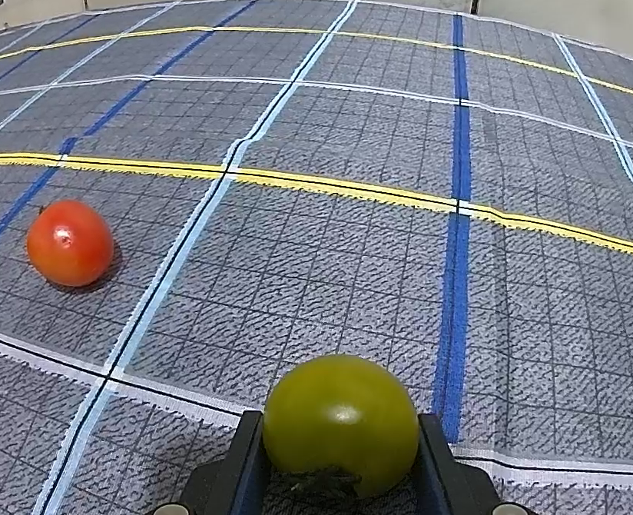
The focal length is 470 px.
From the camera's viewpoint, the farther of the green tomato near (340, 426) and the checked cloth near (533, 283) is the checked cloth.
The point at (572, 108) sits 27 cm from the camera.
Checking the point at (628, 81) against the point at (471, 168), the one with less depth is the point at (471, 168).
